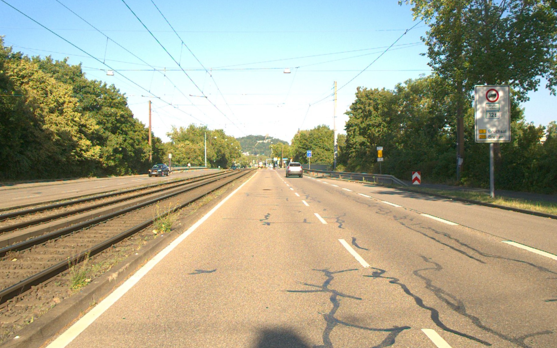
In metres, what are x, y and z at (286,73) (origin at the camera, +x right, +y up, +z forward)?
(0.61, 7.58, 42.02)

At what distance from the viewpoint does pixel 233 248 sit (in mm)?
9745

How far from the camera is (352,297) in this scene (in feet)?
20.4

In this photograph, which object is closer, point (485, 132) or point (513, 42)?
point (485, 132)

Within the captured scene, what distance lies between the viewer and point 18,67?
5598 centimetres

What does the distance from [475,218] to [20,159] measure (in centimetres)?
4400

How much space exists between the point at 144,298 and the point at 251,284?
4.64 ft

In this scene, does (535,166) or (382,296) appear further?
(535,166)

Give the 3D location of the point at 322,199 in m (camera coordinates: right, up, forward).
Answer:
(1.96, -1.06, 23.66)

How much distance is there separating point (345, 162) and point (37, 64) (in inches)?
1551

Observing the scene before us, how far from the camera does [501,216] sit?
15.9 m

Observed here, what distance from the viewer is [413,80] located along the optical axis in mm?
55162

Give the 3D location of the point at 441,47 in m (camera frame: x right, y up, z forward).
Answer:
(10.86, 8.00, 35.25)

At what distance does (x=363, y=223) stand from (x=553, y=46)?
79.1ft

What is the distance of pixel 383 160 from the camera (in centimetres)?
5057

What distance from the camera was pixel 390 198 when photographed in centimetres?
2443

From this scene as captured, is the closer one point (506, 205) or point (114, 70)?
point (506, 205)

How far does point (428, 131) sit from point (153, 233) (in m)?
40.6

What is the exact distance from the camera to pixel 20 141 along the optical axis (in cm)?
4927

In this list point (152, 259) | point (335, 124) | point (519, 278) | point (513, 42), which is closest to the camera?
point (519, 278)

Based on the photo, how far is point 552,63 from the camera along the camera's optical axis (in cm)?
3244

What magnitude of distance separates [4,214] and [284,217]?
8.67 m

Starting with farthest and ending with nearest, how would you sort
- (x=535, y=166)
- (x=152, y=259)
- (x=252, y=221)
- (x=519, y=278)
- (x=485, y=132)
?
1. (x=535, y=166)
2. (x=485, y=132)
3. (x=252, y=221)
4. (x=152, y=259)
5. (x=519, y=278)
